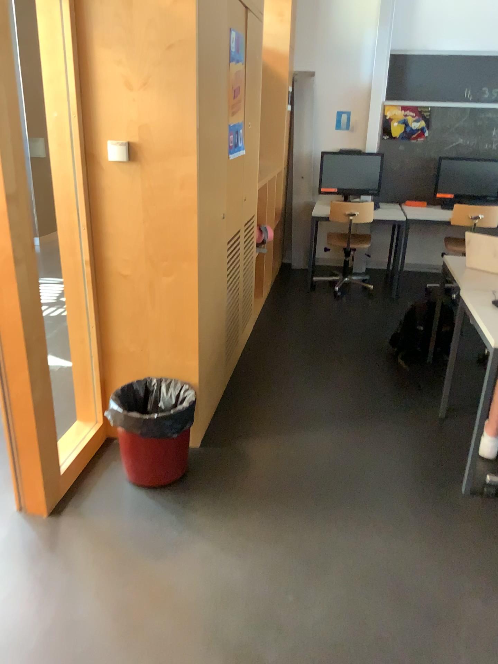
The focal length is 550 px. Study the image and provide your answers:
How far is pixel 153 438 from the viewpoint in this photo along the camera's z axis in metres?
2.24

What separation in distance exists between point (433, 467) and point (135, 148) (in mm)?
1984

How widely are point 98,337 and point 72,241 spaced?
17.8 inches

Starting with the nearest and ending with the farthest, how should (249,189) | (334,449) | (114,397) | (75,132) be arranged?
(75,132) → (114,397) → (334,449) → (249,189)

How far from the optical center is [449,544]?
85.2 inches

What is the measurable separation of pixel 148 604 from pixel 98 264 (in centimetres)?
137

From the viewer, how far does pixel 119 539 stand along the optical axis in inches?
83.8

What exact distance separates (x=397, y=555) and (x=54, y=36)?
2354 mm

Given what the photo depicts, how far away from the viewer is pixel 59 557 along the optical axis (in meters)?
2.03

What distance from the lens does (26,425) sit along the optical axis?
2.06 metres

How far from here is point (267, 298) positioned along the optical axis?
4.92 m

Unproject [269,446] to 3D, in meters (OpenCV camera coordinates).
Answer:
(0.11, 0.61, 2.77)

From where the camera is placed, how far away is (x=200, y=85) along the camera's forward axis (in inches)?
91.4

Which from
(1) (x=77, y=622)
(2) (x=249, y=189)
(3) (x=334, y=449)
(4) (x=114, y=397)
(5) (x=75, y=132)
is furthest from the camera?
(2) (x=249, y=189)

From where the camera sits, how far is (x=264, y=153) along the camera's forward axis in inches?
159

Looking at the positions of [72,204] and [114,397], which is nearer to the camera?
[72,204]

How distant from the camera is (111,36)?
2076mm

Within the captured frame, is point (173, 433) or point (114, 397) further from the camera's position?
point (114, 397)

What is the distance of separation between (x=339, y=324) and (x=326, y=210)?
1071 mm

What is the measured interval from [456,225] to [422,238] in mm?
332

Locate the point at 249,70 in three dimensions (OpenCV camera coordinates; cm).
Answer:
(1, -151, 327)

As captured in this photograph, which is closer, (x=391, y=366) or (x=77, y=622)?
(x=77, y=622)

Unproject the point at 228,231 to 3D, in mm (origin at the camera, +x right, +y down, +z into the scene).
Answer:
(-103, -491, 2889)
